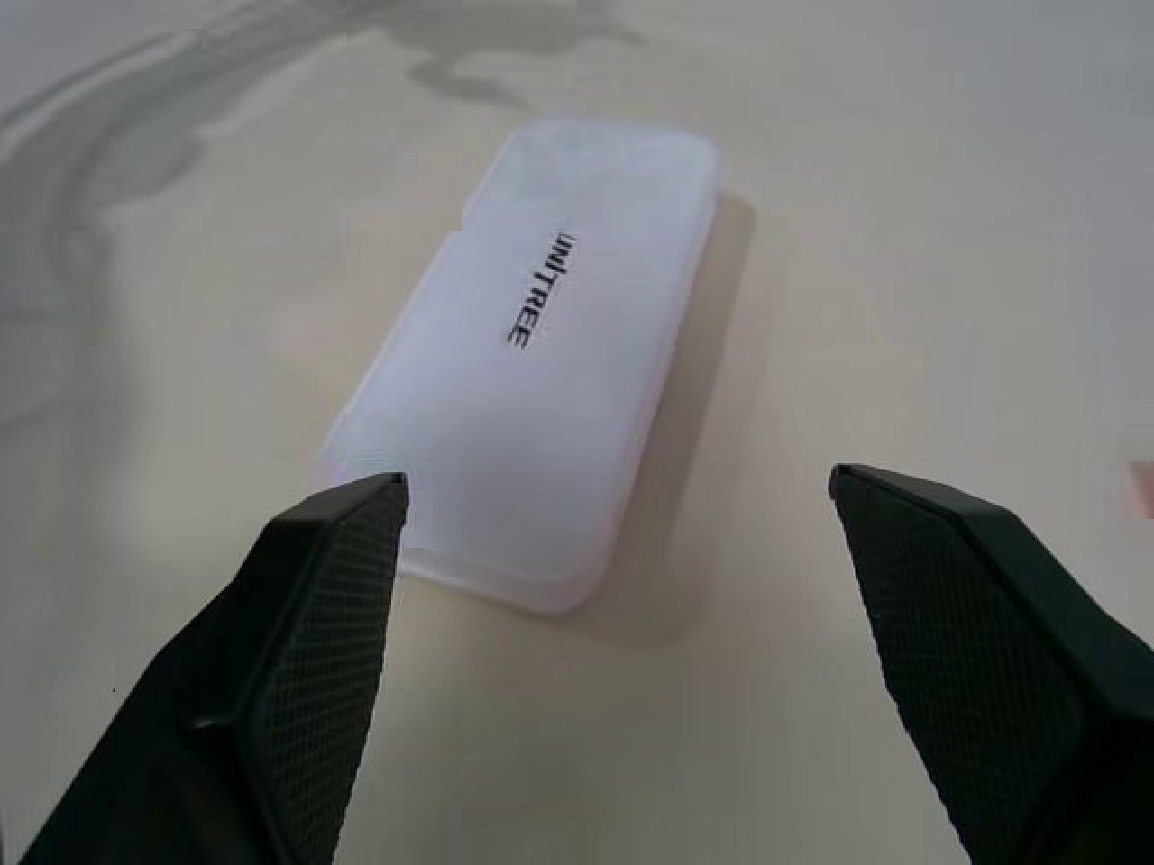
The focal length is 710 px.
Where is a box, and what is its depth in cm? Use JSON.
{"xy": [550, 406], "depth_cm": 17.1}
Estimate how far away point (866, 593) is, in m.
0.094
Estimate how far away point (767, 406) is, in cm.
19.7
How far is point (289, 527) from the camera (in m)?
0.074
